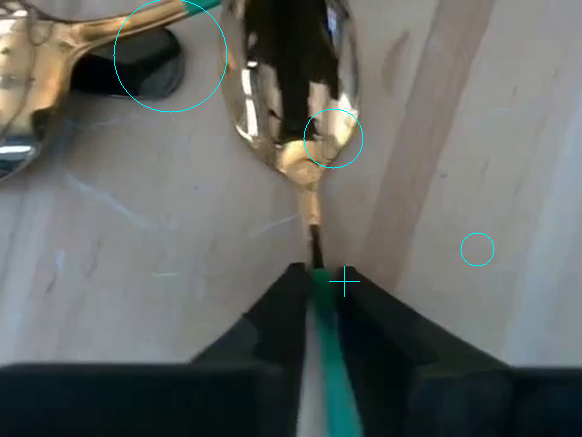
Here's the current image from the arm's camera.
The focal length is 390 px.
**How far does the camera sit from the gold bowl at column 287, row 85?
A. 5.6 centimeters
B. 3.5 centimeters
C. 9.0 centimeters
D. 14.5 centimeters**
C

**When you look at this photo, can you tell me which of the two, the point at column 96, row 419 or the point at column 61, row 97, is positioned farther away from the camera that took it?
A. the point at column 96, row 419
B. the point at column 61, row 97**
B

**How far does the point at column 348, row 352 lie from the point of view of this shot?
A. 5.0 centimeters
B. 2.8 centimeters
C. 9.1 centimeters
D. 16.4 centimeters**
C

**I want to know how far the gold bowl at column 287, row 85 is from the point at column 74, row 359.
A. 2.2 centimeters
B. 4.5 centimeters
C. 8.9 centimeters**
C

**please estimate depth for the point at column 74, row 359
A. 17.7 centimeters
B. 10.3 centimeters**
B

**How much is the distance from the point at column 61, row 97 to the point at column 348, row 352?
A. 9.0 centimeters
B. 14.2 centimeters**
A

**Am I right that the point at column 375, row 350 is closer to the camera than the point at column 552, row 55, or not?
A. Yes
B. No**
A

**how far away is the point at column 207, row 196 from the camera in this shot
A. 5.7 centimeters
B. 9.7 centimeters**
B

